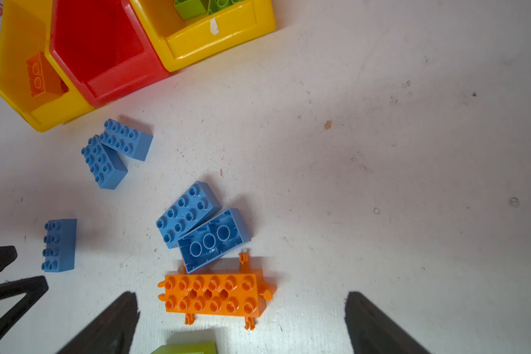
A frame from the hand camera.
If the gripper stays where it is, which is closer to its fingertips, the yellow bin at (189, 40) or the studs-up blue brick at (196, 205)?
the studs-up blue brick
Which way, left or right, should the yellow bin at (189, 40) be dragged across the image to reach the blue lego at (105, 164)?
left
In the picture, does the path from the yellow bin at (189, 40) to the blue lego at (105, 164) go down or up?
down
